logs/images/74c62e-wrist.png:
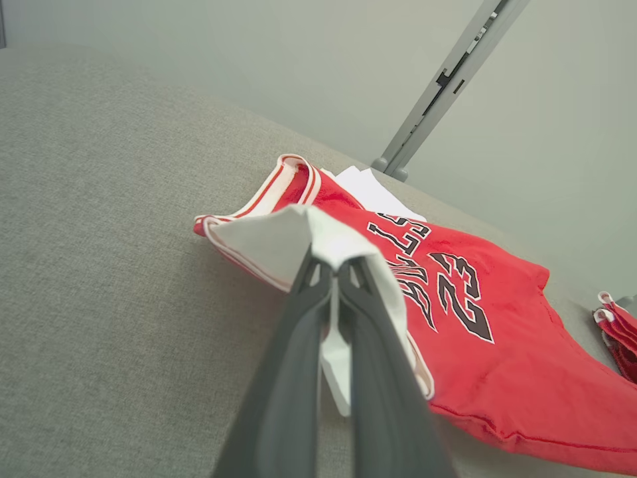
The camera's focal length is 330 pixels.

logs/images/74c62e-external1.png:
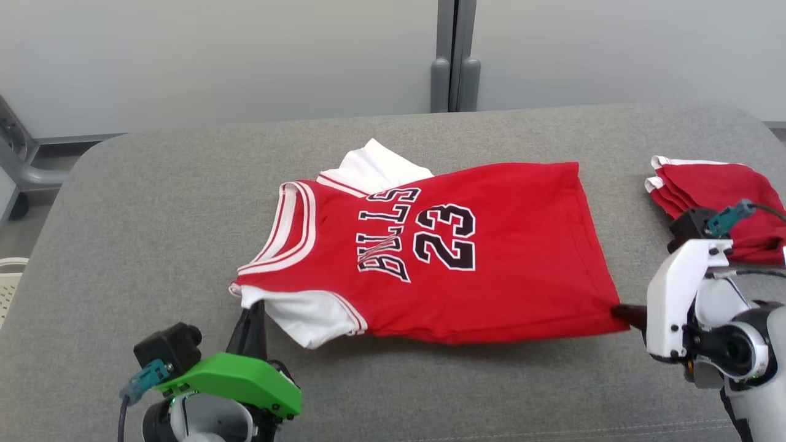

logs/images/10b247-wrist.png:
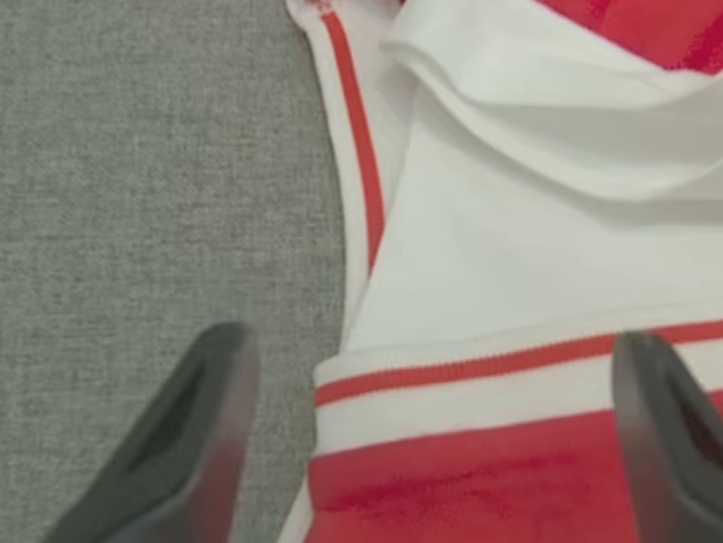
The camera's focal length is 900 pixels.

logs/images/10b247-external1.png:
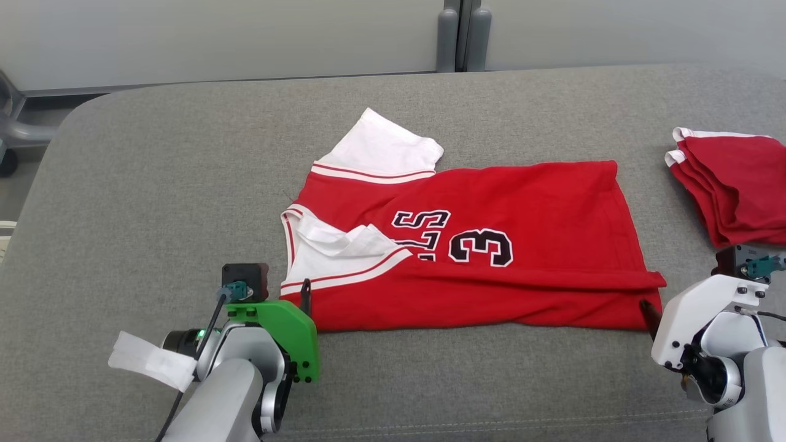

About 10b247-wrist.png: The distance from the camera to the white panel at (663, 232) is seventeen centimetres.
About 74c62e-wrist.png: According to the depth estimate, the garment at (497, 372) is twenty-eight centimetres from the camera.
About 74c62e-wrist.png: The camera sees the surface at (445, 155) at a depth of eighty-seven centimetres.
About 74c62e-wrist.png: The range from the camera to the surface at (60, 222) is twenty-three centimetres.
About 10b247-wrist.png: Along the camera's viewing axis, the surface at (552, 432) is fifteen centimetres out.
